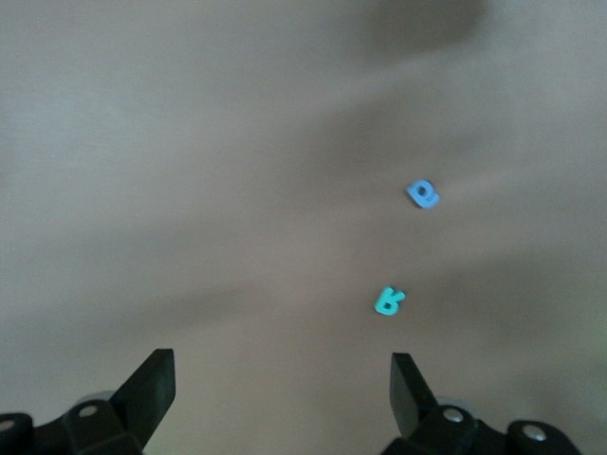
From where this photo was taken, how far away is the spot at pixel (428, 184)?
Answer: About 40.5 cm
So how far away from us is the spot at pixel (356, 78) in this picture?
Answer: About 38.0 cm
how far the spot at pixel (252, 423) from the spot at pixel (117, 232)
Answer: About 30.5 cm
